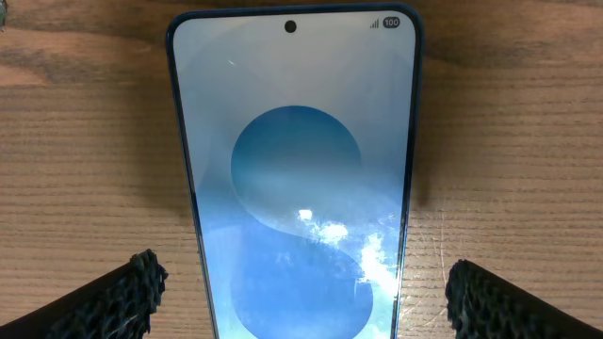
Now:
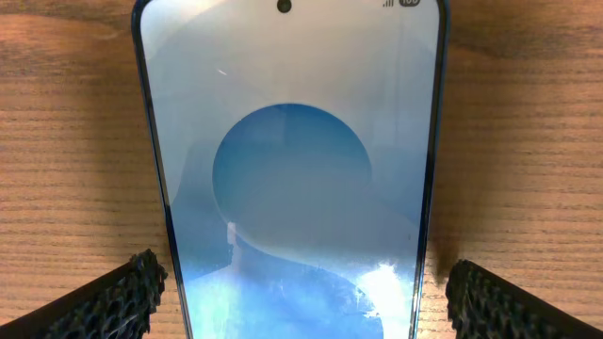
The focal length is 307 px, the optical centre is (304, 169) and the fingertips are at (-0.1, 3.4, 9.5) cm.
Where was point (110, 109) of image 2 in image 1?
[144, 110]
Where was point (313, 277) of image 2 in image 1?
[313, 249]
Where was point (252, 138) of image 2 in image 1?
[262, 134]
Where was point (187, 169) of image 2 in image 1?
[210, 160]
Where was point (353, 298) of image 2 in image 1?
[347, 267]
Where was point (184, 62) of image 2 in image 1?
[208, 73]
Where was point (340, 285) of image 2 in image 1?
[336, 256]
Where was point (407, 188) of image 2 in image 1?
[391, 175]
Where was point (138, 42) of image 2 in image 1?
[171, 56]
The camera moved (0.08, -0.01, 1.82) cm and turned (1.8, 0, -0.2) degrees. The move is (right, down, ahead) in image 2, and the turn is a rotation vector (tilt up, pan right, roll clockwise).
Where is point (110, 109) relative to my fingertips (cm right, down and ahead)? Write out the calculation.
Same point in image 1: (144, 110)
Lens distortion: small
Corrected for the turn = (144, 110) rotated by (-1.8, 0, 0.2) degrees = (145, 119)
Shift in x = 145 − 110 = 35 px
Pixels from centre = 145 − 304 = -159 px
Depth = (focal length × move right − pixels from centre × move ahead) / shift = (307 × 0.08 − (-159) × 1.82) / 35 = (24.56 − (-289.38)) / 35 = 313.94 / 35 = 9.0 cm
Right of the camera = (x − centre x) × depth / focal length = (110 − 304) × 9.0 / 307 = -5.7 cm
Down from the camera = (y − centre y) × depth / focal length = (109 − 169) × 9.0 / 307 = -1.8 cm
Offset = (right, down, depth) − fingertips = (-5.7, -1.8, 9.0) − (-0.1, 3.4, 9.5) = (-5.6, -5.2, -0.5) cm
Would closing now pinch that exact spot? no
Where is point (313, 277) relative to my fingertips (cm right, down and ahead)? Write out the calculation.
Same point in image 1: (313, 249)
Lens distortion: small
Corrected for the turn = (313, 249) rotated by (-1.8, 0, 0.2) degrees = (313, 259)
Shift in y = 259 − 277 = -18 px
Pixels from centre = 259 − 169 = 90 px
Depth = (focal length × move down − pixels from centre × move ahead) / shift = (307 × (-0.01) − 90 × 1.82) / (-18) = (-3.07 − 163.8) / (-18) = -166.87 / (-18) = 9.3 cm
Right of the camera = (x − centre x) × depth / focal length = (313 − 304) × 9.3 / 307 = 0.3 cm
Down from the camera = (y − centre y) × depth / focal length = (277 − 169) × 9.3 / 307 = 3.3 cm
Offset = (right, down, depth) − fingertips = (0.3, 3.3, 9.3) − (-0.1, 3.4, 9.5) = (0.4, -0.1, -0.2) cm
Would closing now pinch that exact spot? yes
